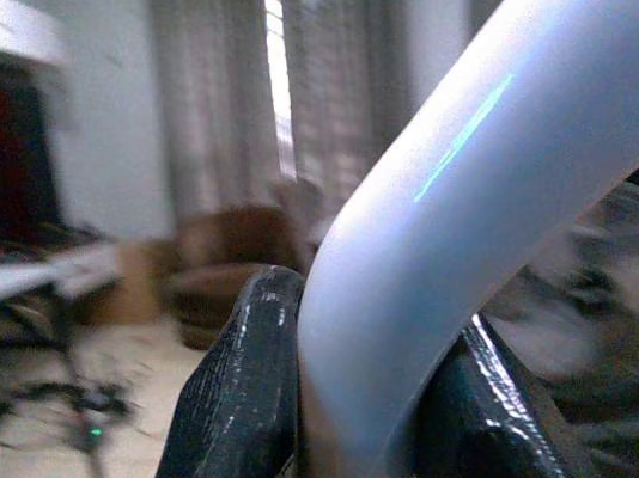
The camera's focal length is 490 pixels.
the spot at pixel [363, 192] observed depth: 0.071 m
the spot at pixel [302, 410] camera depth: 0.069 m
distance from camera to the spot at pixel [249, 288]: 0.074 m
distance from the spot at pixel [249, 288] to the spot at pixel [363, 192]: 0.023 m
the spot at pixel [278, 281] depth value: 0.075 m
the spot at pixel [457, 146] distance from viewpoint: 0.062 m
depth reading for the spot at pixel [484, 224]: 0.062 m
